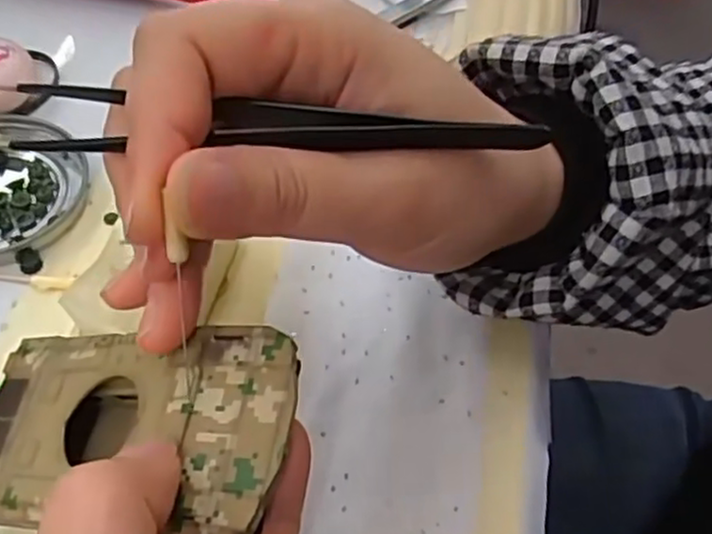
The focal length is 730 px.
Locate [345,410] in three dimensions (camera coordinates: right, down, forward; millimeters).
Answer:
(-3, 51, 253)

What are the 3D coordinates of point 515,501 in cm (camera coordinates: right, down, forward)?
(5.2, 7.7, 23.5)

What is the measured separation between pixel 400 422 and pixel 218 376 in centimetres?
10.1

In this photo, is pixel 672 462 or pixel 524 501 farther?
pixel 672 462

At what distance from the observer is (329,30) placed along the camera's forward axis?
16.9 centimetres

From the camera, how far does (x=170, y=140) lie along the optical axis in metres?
0.15

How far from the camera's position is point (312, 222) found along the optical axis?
16.5 cm

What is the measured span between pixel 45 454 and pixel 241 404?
58mm

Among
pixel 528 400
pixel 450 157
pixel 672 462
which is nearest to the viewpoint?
pixel 450 157

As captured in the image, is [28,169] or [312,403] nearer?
[312,403]

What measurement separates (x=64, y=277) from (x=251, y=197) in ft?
0.51

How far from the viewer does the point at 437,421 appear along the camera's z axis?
0.25m

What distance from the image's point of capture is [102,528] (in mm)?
124

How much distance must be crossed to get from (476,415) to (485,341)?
0.03 meters

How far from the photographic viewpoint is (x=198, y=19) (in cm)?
15.4

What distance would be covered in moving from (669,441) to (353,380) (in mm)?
237

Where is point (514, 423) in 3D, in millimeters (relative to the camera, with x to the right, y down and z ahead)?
(56, 55, 252)

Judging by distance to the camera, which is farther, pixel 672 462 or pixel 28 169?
pixel 672 462

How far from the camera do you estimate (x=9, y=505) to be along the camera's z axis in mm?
177

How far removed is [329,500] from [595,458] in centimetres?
21.6

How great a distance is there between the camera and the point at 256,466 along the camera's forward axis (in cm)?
15.2

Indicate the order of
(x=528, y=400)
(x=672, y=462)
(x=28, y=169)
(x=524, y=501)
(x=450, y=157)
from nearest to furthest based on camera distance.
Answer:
(x=450, y=157) < (x=524, y=501) < (x=528, y=400) < (x=28, y=169) < (x=672, y=462)

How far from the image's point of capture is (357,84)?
17.3 centimetres
